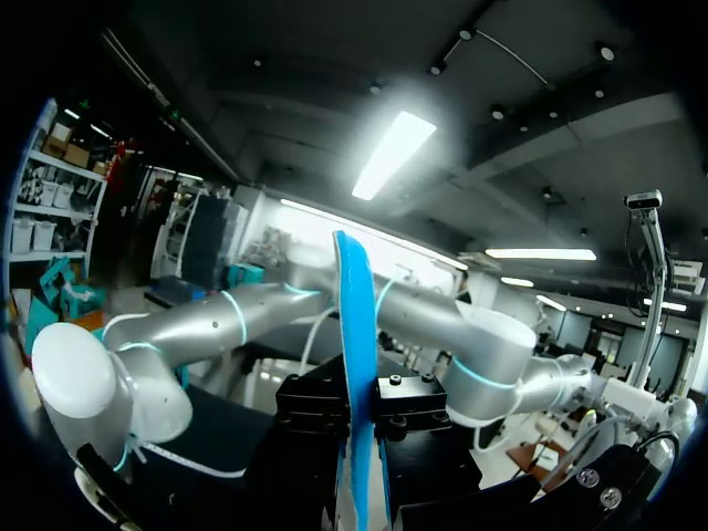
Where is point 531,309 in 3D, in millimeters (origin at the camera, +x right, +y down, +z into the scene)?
(5392, 1129, 6092)

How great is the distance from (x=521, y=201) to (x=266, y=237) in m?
6.386

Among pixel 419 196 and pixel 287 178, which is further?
pixel 287 178

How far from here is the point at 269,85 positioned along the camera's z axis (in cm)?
209.2

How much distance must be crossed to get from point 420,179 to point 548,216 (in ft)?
8.408

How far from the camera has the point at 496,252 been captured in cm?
427.5

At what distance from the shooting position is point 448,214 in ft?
17.217

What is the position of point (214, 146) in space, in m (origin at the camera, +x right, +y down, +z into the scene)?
(-3.189, -2.712, 3.649)

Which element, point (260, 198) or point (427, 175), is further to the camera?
point (260, 198)

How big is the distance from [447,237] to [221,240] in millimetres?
6005

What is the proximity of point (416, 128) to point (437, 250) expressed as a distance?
517.8cm

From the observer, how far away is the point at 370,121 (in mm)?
2520

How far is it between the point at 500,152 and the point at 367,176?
5.419ft

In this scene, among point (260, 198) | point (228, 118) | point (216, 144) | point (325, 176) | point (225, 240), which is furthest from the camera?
point (260, 198)

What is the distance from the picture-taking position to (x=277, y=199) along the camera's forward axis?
20.986 ft

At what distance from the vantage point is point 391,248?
21.199ft

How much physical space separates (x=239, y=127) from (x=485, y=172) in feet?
15.374

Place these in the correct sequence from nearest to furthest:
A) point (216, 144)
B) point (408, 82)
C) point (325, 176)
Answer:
point (408, 82), point (216, 144), point (325, 176)

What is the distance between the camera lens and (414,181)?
437.5 centimetres

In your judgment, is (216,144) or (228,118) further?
(216,144)

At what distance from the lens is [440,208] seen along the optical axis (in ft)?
16.772

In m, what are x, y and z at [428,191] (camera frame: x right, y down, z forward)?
(1.155, -1.480, 3.915)

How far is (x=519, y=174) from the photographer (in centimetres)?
273.9
